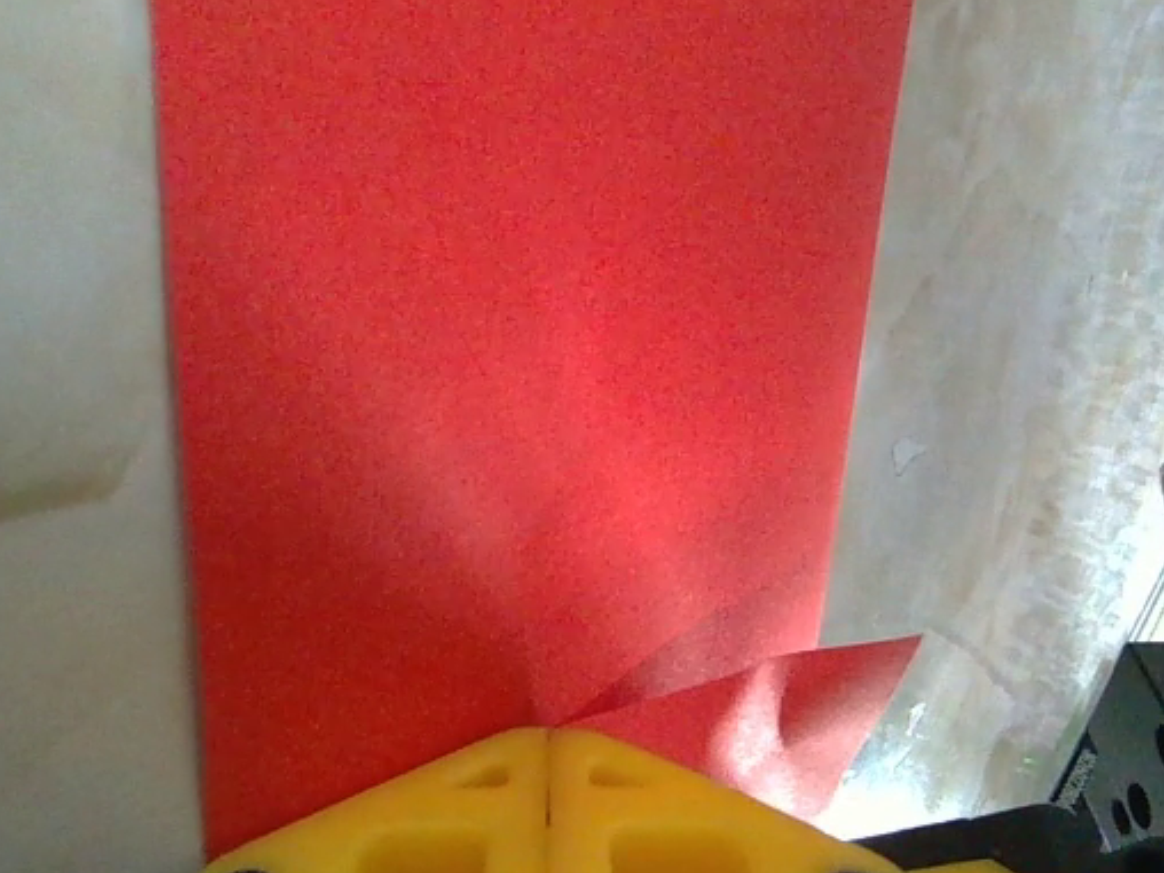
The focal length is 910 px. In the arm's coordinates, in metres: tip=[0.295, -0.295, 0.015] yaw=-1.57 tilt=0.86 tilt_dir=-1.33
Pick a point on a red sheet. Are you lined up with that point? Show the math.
Red sheet: pixel (525, 159)
Spot straight below the gripper: (528, 766)
Error right in the image: about -0.002 m
Error up in the image: about 0.061 m
Image right, in the arm's axes = (cos(yaw), sin(yaw)) = (cos(-1.57), sin(-1.57)) = (0.001, -1.000)
Image up, in the arm's axes = (-sin(yaw), cos(yaw)) = (1.000, 0.001)
Move = error right * image right + error up * image up = -0.002 * (0.001, -1.000) + 0.061 * (1.000, 0.001) = (0.061, 0.002) m
Goal = tip + move = (0.295, -0.295) + (0.061, 0.002) = (0.356, -0.293) m
Distance to move = sqrt(0.061^2 + 0.002^2) = 0.061 m
Lined up (within 0.02 m)? 0.061 >= 0.02, so no
